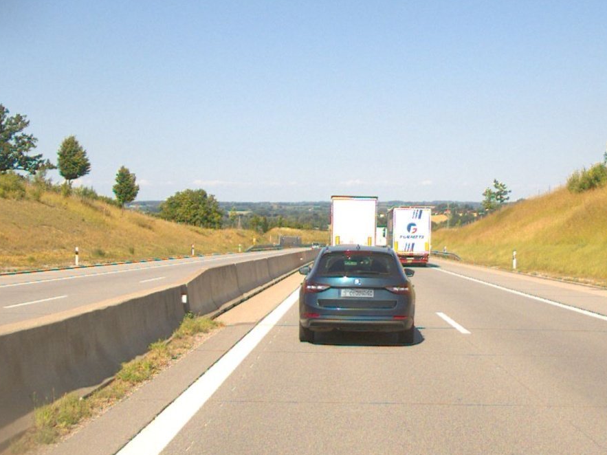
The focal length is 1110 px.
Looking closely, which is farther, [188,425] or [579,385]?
[579,385]

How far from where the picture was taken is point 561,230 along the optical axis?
242 feet

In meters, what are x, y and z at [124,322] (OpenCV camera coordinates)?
(-2.22, 1.12, 13.93)

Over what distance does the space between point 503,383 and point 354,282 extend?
3469 mm

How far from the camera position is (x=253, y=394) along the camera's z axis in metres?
11.1

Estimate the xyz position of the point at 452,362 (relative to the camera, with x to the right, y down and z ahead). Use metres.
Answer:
(1.94, 1.68, 14.34)

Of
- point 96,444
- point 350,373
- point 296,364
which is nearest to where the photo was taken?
point 96,444

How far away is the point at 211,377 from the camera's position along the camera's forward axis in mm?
12614

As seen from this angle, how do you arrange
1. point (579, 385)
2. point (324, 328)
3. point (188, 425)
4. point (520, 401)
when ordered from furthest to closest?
point (324, 328) → point (579, 385) → point (520, 401) → point (188, 425)

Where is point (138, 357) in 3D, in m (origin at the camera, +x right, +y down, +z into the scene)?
(-2.02, 1.52, 13.79)

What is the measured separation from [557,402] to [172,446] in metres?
4.24

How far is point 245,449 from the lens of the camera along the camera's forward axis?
8.23 metres

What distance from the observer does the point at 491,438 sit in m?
8.74

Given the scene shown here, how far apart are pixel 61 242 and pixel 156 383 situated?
70175mm

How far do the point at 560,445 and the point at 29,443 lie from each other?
13.1 feet

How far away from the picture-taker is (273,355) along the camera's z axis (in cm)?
1501

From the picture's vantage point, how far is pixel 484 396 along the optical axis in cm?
1106

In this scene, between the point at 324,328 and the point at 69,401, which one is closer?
the point at 69,401

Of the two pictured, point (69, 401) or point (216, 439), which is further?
point (69, 401)

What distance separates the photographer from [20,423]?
342 inches

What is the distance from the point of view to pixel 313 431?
351 inches

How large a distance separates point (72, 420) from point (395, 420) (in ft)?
8.86

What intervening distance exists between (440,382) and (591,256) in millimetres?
46226
